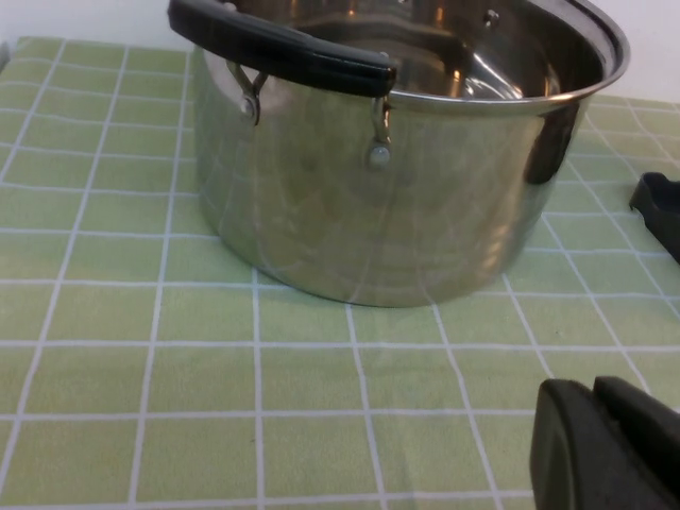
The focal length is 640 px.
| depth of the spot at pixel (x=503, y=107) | 255 mm |
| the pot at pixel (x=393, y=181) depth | 280 mm |
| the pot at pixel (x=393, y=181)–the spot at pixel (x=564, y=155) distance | 96 mm |
